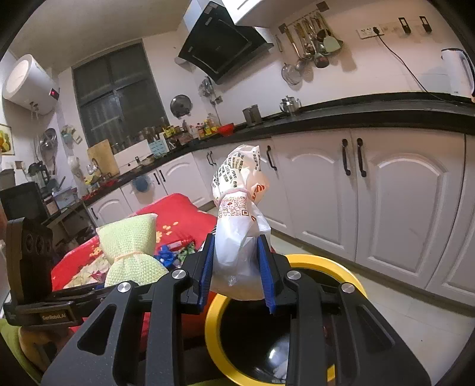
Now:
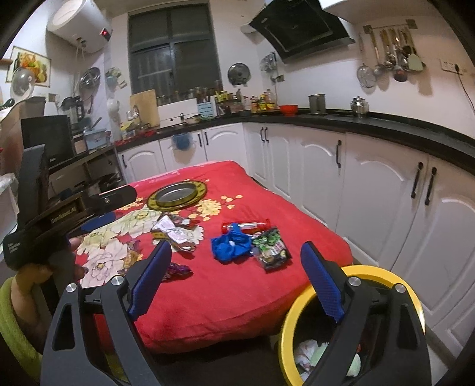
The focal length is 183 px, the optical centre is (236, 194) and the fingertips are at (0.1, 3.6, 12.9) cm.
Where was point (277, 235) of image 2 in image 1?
[192, 246]
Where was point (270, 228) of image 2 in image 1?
[189, 243]
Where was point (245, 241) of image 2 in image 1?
[170, 256]
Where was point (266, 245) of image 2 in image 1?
[185, 256]
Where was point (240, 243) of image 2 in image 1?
[167, 258]
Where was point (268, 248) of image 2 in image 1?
[185, 258]
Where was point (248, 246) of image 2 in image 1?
[172, 260]
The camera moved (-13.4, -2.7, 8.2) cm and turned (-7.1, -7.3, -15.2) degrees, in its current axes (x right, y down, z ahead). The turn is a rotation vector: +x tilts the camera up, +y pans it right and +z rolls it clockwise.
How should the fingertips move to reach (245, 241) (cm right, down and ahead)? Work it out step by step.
Same point in image 1: (170, 256)
Lens distortion: too large to triangulate
Depth by eye ≈ 30.6 cm
Right of the camera = (x - centre x) * depth / focal length = (245 - 236) * 30.6 / 183 = 1.5 cm
Down from the camera = (y - centre y) * depth / focal length = (241 - 194) * 30.6 / 183 = 7.9 cm
Offset = (right, down, depth) - fingertips = (1.5, 7.9, 30.6) - (0.1, 3.6, 12.9) = (1.4, 4.3, 17.7) cm
Is that point where the fingertips would close? no
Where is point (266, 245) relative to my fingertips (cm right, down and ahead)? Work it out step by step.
Same point in image 1: (185, 256)
Lens distortion: too large to triangulate
Depth by eye ≈ 29.8 cm
Right of the camera ≈ 5.2 cm
Down from the camera ≈ 8.5 cm
Offset = (right, down, depth) - fingertips = (5.2, 8.5, 29.8) - (0.1, 3.6, 12.9) = (5.1, 4.9, 16.9) cm
Is that point where the fingertips would close? no
